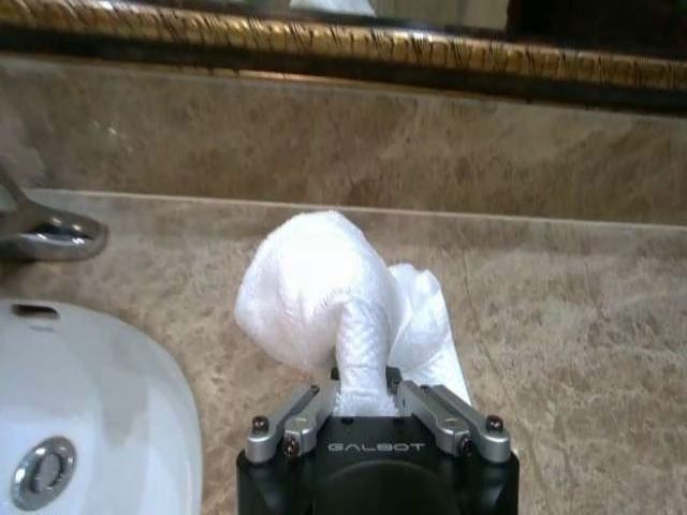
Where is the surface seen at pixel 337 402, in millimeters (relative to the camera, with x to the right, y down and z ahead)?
(-4, 49, 163)

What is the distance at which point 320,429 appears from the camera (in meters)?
0.142

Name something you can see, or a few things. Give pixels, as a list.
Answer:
- towel (335, 295)

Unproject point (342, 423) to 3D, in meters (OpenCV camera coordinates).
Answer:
(-0.001, 0.050, 0.146)

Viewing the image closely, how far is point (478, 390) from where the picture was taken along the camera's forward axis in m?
0.305

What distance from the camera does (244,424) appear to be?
10.94 inches

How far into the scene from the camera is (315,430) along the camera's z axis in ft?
0.436

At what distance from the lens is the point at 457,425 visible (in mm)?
132

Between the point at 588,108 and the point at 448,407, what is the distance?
0.335 metres

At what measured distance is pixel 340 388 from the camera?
0.552 feet

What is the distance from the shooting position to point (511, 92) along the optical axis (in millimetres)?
346

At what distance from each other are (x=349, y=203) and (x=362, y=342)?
24.8 cm

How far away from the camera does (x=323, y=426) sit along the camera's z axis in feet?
0.474
